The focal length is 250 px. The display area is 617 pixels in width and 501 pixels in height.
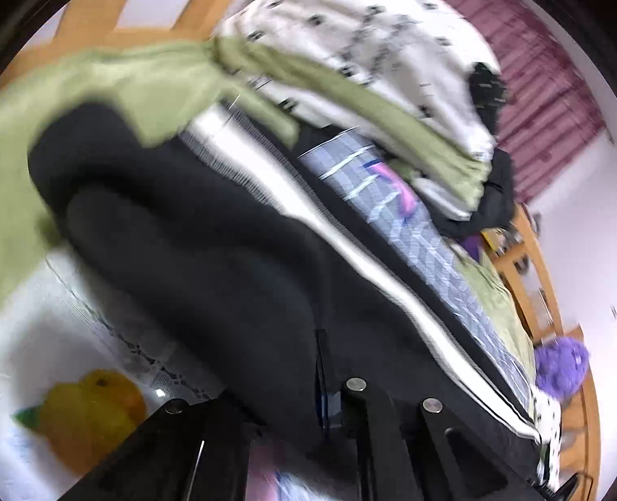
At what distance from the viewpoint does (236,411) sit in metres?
0.071

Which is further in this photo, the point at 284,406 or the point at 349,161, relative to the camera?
the point at 349,161

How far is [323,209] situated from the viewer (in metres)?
0.215

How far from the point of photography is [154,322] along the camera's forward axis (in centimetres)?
10.5

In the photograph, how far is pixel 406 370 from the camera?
0.182 meters

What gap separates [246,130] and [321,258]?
0.138 metres

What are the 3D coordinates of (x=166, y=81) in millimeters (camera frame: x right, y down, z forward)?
(-189, -238, 241)

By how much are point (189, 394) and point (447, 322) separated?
0.897ft

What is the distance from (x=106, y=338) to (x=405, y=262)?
264 mm

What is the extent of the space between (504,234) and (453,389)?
1.924m

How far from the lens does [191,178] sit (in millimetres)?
151

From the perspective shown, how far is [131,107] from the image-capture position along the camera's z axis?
17.8 centimetres

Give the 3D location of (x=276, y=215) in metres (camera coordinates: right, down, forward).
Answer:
(-0.022, -0.025, 0.174)

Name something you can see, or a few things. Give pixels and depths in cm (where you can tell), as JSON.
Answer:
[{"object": "fruit-print sheet", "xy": [82, 413]}, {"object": "grey checked blanket", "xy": [435, 251], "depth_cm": 40.2}]

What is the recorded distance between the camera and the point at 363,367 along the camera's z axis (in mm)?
159

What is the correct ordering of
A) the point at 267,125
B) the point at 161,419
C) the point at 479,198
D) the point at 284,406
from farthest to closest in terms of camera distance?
1. the point at 479,198
2. the point at 267,125
3. the point at 284,406
4. the point at 161,419

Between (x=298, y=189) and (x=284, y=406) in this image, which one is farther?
(x=298, y=189)

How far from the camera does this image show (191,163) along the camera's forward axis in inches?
6.38
